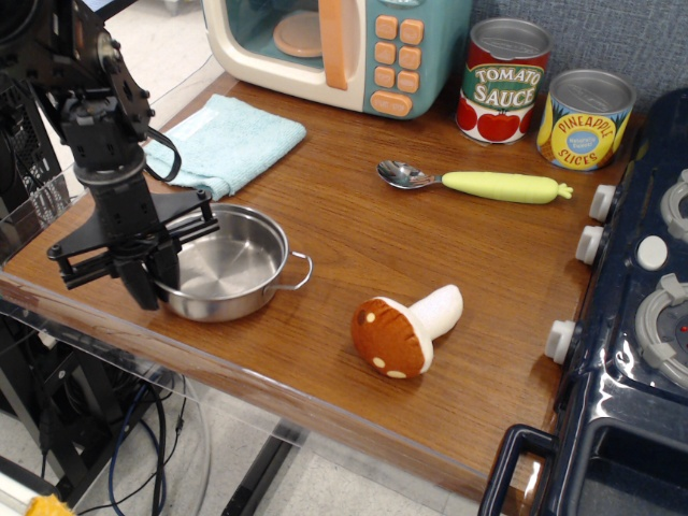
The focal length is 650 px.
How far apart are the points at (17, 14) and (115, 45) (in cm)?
9.6
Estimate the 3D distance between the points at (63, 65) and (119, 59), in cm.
5.6
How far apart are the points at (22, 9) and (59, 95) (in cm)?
12.2
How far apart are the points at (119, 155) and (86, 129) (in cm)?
2.2
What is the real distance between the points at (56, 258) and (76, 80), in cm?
12.3
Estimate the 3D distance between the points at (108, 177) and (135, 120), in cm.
3.6
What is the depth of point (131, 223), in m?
0.390
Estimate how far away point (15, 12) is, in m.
0.234
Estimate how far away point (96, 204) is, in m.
0.416
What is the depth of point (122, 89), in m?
0.332
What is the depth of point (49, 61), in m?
0.274
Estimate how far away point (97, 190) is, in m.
0.366
